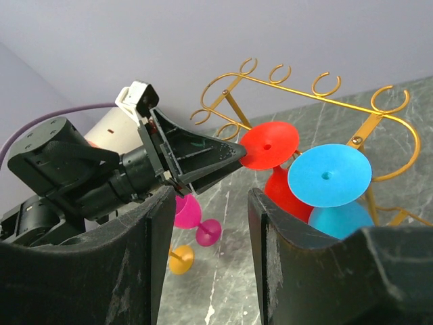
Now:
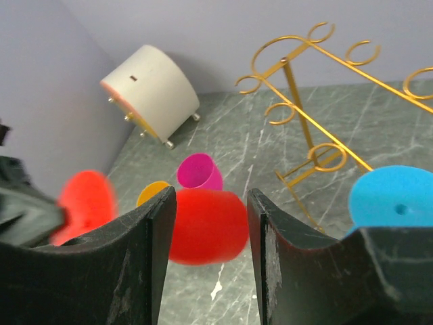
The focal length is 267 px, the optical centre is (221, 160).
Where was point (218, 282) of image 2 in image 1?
[211, 306]
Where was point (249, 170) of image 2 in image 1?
[226, 196]
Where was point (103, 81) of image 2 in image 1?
[86, 136]
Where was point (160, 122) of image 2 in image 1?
hidden
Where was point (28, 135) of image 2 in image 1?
[17, 197]
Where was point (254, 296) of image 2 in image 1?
[245, 312]
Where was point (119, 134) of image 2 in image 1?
hidden
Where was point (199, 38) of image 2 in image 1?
[166, 89]
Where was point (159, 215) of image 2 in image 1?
on the gripper
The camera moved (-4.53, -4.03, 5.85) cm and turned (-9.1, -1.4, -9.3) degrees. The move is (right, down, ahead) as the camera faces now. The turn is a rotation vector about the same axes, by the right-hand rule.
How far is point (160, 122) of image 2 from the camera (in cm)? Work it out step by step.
Same point in image 1: hidden, so can't triangulate
Estimated depth ~ 72.0 cm
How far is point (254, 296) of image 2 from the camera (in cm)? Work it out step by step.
Same point in image 1: (245, 312)
Lens distortion: small
Without the rotation = (245, 312) rotated by (9.1, 1.4, 9.3) degrees = (230, 263)
Shift in y = 263 - 296 = -33 px
Pixels from centre = 263 - 160 = 103 px
Depth = (focal length * move down - pixels from centre * move ahead) / shift = (267 * (-4.03) - 103 * 5.85) / (-33) = (-1076.01 - 602.55) / (-33) = -1678.56 / (-33) = 50.9 cm
